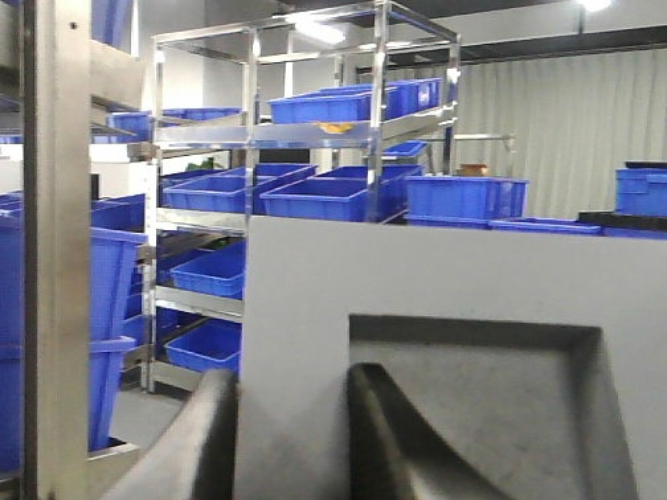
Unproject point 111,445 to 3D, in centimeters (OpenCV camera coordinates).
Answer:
(-31.8, 28.1, 93.3)

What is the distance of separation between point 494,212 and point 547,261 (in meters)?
2.479

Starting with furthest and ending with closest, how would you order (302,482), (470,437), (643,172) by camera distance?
(643,172) → (470,437) → (302,482)

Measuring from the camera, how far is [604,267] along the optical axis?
0.154 m

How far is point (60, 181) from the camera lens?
726 mm

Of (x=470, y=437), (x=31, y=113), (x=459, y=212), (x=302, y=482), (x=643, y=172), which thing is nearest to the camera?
(x=302, y=482)

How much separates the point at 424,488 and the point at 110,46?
33.19 inches

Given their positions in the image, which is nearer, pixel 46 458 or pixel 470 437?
pixel 470 437

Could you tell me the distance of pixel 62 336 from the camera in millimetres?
739

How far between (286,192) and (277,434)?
2.862 m

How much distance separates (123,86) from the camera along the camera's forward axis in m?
0.853

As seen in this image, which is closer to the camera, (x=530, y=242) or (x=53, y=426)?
(x=530, y=242)

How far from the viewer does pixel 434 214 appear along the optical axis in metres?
2.562

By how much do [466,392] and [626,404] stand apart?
3.2 centimetres

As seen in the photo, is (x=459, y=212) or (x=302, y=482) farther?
(x=459, y=212)

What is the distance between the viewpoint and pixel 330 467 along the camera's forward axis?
115 mm

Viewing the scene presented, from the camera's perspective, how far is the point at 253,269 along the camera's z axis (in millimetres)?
136

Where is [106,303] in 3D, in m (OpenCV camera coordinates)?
(-0.318, 0.075, 0.907)

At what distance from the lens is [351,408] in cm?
11.6

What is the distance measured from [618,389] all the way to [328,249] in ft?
0.221

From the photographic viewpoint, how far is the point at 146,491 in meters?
0.077

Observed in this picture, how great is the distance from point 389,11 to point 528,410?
2671mm

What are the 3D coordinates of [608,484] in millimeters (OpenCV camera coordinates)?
(55, 48, 139)
